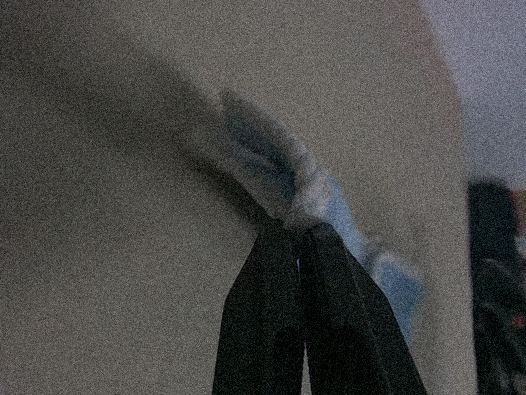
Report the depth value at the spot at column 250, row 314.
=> The range from the camera to the spot at column 250, row 314 is 0.063 metres.
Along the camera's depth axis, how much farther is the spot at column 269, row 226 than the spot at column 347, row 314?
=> The depth of the spot at column 269, row 226 minus the depth of the spot at column 347, row 314 comes out to 0.024 metres.
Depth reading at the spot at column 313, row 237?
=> Relative to the camera, the spot at column 313, row 237 sits at a depth of 0.078 metres.
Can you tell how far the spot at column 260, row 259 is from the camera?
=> The distance between the lens and the spot at column 260, row 259 is 0.073 metres.
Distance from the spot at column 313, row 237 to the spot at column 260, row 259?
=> The Euclidean distance from the spot at column 260, row 259 to the spot at column 313, row 237 measures 0.015 metres.
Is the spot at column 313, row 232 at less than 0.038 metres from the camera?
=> No.
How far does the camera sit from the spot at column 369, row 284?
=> The z-distance from the camera to the spot at column 369, row 284 is 0.069 metres.
